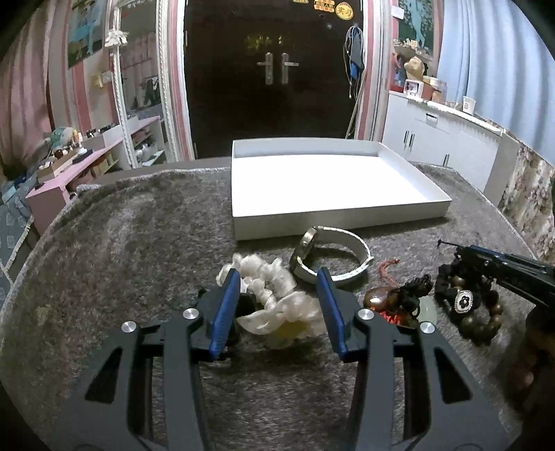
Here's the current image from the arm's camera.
Can you tell how far the point at [220, 340] is from the camera?

Estimated at 2.7 inches.

How much more depth does the point at [195, 147] have than the point at [291, 149]?

Close to 48.3 inches.

Could you tell me how far apart the point at [291, 149] and the point at [441, 100] really are?

Looks like 52.1 inches.

Estimate how far from the lens the point at [371, 103] is.

The point at [371, 103] sits about 54.8 inches away.

